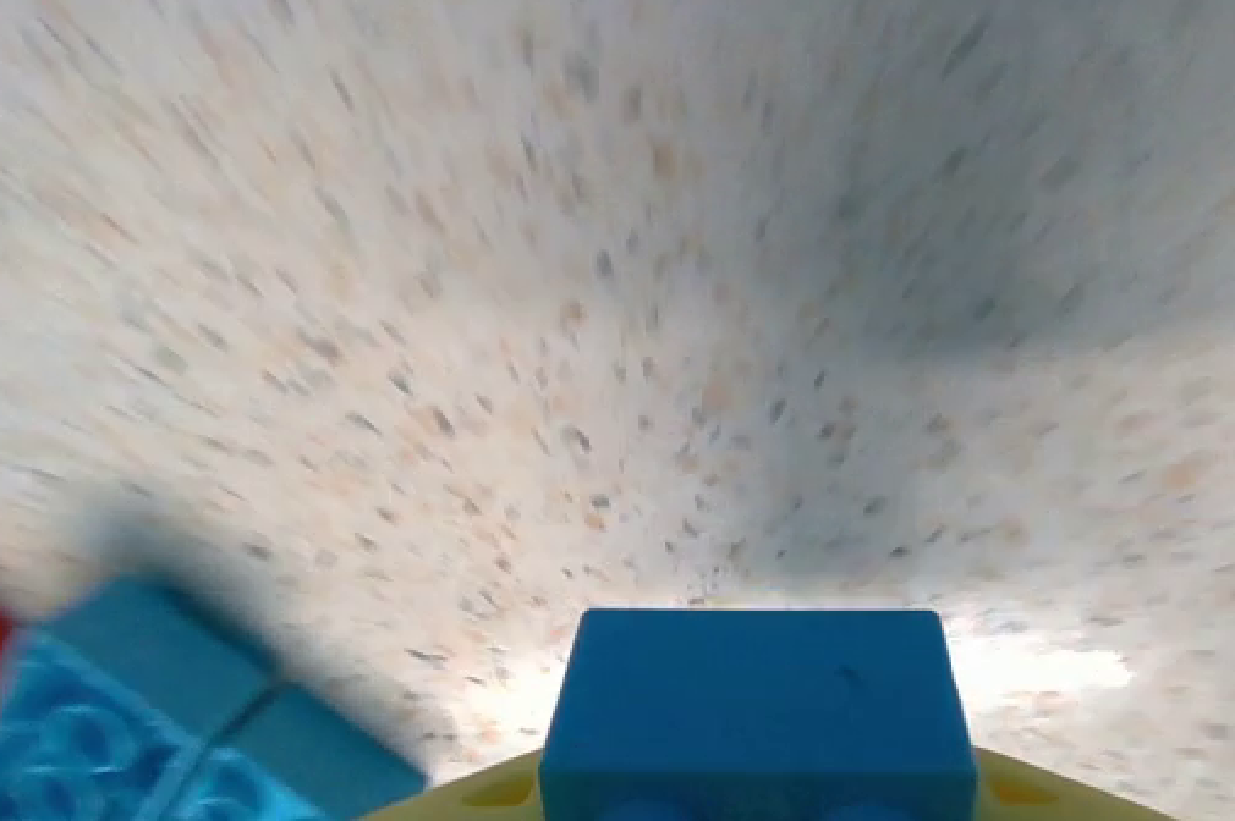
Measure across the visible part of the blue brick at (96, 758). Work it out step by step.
Actual span ≈ 3.1 cm
Endpoints: (5, 689), (165, 810)
Span in pixels = √((165 − 5)² + (810 − 689)²) = 201 px
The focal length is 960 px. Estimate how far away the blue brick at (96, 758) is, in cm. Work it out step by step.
Distance from the camera = focal length × actual span / span in pixels = 960 × 3.1 / 201 = 14.8 cm
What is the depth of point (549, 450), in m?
0.148
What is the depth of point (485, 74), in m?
0.131
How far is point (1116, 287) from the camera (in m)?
0.127
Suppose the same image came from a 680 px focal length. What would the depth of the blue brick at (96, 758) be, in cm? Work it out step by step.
Distance from the camera = focal length × actual span / span in pixels = 680 × 3.1 / 201 = 10.5 cm
